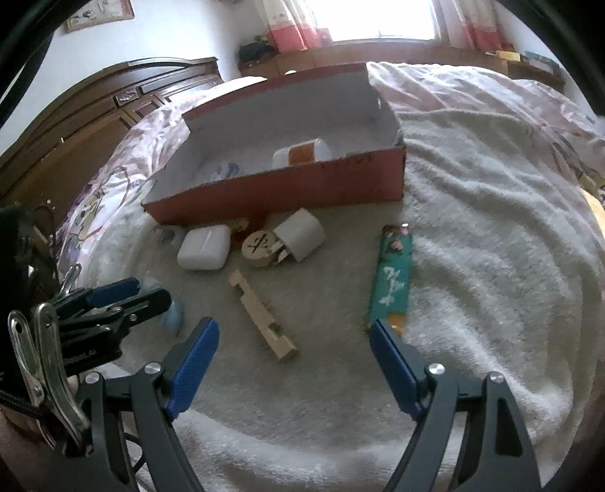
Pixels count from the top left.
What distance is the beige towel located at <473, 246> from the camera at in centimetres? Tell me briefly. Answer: I'd say 13.6 cm.
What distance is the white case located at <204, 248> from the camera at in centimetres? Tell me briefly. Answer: I'd say 18.8 cm.
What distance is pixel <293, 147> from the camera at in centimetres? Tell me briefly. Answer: I'd say 18.0 cm.
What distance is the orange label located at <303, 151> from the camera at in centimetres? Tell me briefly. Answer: I'd say 17.3 cm.
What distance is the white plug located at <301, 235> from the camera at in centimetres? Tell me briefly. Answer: I'd say 16.0 cm.
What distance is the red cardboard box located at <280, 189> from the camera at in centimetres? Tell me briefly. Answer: I'd say 18.5 cm.
